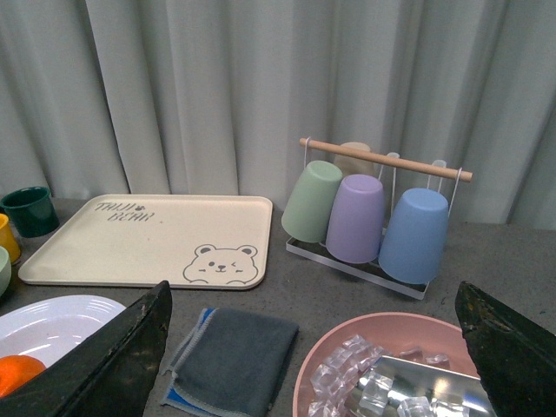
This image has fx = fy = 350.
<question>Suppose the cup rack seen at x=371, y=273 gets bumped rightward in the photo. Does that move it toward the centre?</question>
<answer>no</answer>
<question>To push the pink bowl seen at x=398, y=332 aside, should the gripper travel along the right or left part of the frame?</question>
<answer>right</answer>
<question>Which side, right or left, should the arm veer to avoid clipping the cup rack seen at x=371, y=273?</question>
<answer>left</answer>
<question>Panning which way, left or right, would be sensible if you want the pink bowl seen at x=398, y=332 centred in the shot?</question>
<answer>right</answer>
